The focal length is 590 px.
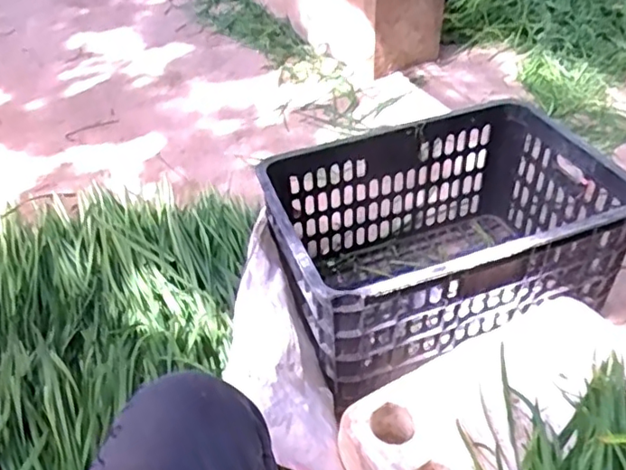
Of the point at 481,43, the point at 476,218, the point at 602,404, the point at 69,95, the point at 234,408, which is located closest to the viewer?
the point at 234,408

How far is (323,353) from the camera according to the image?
833 mm

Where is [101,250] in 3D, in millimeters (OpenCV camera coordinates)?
(-331, 25, 902)

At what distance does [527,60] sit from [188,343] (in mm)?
1286

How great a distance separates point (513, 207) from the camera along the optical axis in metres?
1.119

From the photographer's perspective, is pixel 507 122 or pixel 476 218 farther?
pixel 476 218

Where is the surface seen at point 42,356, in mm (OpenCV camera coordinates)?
(-370, 166, 784)

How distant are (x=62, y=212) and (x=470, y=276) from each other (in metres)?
0.654

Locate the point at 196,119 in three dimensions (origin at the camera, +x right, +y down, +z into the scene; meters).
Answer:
(-0.314, -0.310, 1.564)

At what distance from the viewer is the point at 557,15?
5.560 feet

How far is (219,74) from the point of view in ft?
5.639

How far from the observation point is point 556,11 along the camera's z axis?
170.5cm

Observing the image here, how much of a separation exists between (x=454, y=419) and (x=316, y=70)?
49.50 inches

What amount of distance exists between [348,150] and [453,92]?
72.9 centimetres

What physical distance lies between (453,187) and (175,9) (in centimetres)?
148.4

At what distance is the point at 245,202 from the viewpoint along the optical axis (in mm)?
1110

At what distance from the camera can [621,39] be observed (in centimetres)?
166.1

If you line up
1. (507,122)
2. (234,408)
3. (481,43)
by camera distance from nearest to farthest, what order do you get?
(234,408) < (507,122) < (481,43)

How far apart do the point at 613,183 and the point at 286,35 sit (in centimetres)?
129.3

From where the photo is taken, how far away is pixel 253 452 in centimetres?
45.1

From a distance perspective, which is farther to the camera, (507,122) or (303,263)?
(507,122)

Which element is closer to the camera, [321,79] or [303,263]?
[303,263]

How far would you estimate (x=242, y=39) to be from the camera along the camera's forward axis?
6.242 feet
